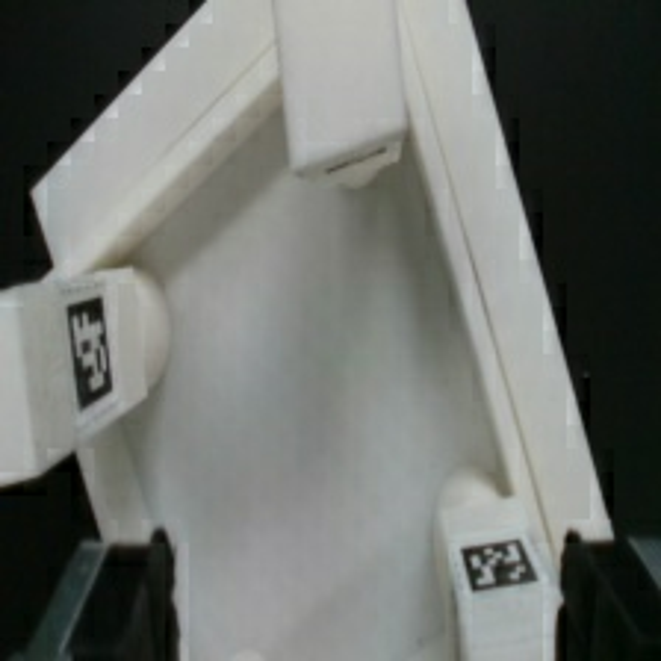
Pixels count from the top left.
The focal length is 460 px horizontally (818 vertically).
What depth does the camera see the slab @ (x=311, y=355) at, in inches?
8.6 inches

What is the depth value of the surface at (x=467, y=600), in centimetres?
14.9 centimetres

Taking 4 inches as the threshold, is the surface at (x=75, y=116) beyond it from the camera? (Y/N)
Y

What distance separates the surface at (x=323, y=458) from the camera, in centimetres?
22.0 centimetres

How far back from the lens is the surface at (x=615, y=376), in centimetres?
20.5 centimetres

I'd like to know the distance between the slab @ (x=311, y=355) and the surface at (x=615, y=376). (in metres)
0.135 metres

